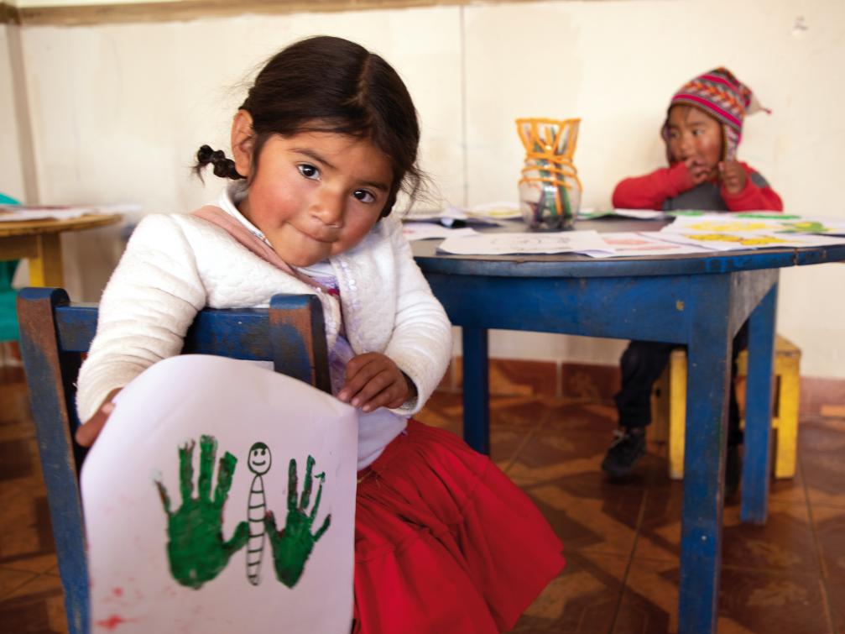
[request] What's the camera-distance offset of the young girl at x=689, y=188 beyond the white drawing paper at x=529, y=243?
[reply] 2.8 ft
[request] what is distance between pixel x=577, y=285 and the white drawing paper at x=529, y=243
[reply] 0.4 ft
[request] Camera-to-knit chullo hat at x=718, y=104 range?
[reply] 8.0 ft
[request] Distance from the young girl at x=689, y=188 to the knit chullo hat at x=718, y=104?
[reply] 0.6 ft
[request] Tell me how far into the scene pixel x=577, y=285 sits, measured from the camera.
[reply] 5.1 ft
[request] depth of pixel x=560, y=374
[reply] 10.0 ft
